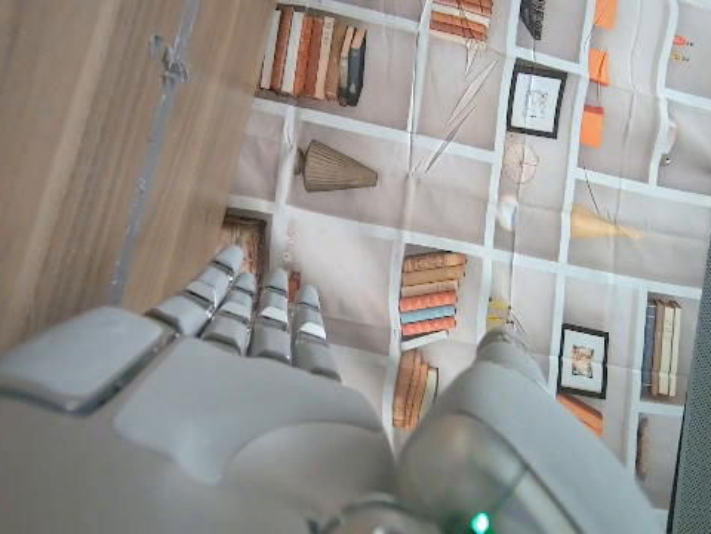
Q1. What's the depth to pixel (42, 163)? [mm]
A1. 127 millimetres

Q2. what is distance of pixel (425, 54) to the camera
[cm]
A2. 58.2 centimetres

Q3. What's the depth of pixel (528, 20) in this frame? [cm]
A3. 62.7 centimetres

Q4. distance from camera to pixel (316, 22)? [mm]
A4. 543 millimetres

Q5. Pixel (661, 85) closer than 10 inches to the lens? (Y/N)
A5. N

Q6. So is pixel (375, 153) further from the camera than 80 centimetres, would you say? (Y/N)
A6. N

